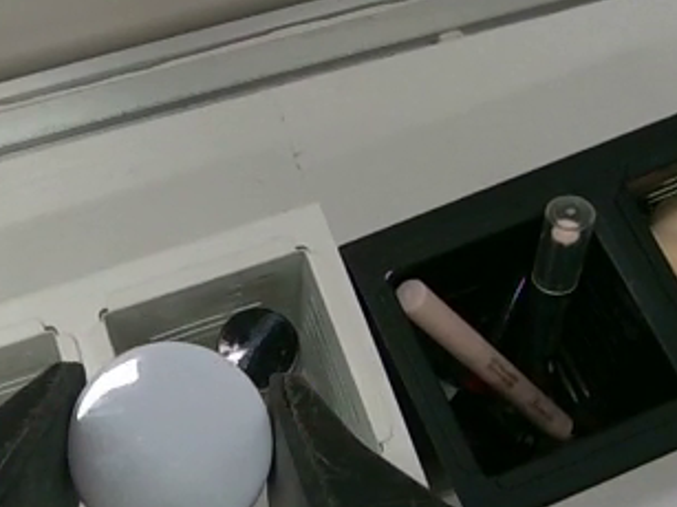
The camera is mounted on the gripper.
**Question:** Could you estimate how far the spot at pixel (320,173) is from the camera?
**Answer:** About 17.9 inches

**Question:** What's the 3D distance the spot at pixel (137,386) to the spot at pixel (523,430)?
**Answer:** About 10.8 inches

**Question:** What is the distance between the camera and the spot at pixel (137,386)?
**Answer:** About 5.0 inches

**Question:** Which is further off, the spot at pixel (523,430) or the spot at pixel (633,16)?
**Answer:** The spot at pixel (633,16)

